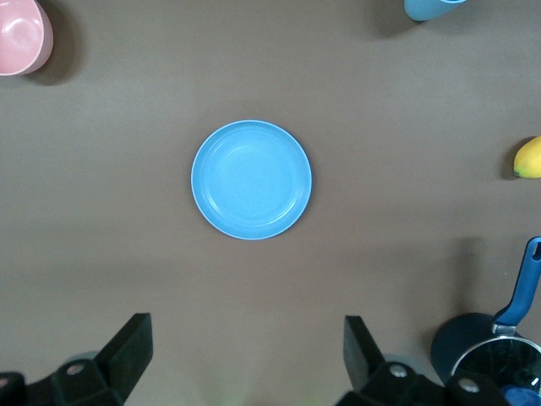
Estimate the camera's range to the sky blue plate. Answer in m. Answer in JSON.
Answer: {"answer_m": 0.560}
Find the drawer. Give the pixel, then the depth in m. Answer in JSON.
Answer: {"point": null, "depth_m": null}
